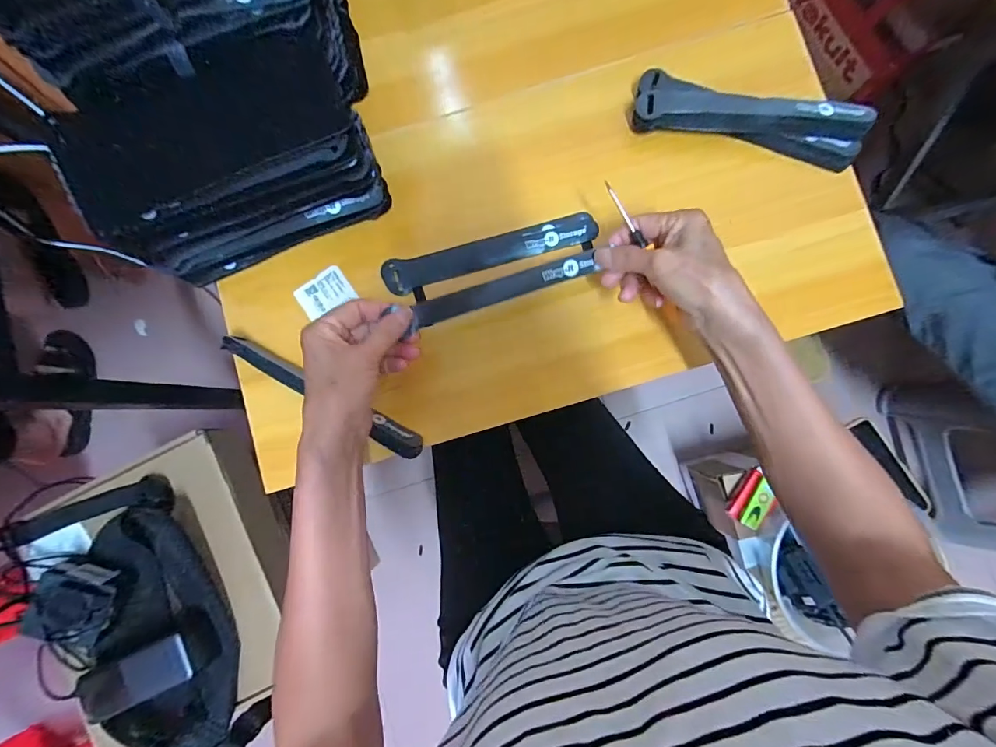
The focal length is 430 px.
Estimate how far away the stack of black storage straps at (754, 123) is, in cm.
38.6
